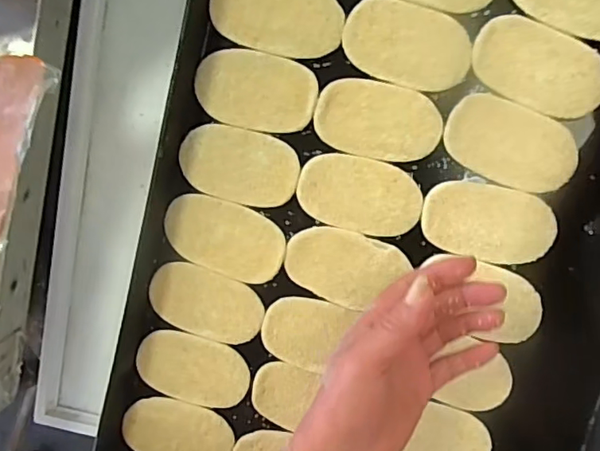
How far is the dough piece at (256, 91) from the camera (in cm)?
44.8
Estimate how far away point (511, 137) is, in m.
0.430
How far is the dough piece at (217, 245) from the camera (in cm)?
46.7
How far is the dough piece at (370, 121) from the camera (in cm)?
44.3
